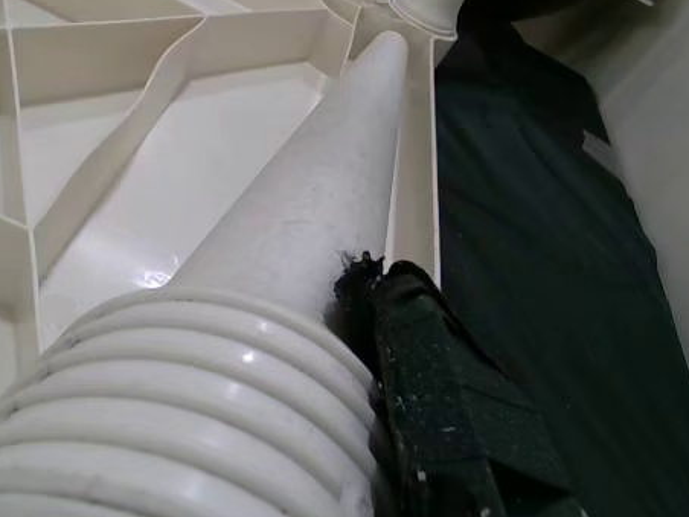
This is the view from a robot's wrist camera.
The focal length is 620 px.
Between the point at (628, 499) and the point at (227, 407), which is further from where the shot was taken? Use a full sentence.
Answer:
For the point at (227, 407) versus the point at (628, 499), the deeper object is the point at (628, 499).
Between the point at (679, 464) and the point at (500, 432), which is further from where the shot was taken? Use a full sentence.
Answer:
For the point at (500, 432) versus the point at (679, 464), the deeper object is the point at (679, 464).
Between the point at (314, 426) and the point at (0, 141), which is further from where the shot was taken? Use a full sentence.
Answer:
For the point at (0, 141) versus the point at (314, 426), the deeper object is the point at (0, 141).
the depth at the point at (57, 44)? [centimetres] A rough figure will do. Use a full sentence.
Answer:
The camera depth at the point at (57, 44) is 18 centimetres.
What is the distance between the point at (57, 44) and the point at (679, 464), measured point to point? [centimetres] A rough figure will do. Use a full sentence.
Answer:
In the real scene, the point at (57, 44) and the point at (679, 464) are separated by 28 centimetres, point to point.
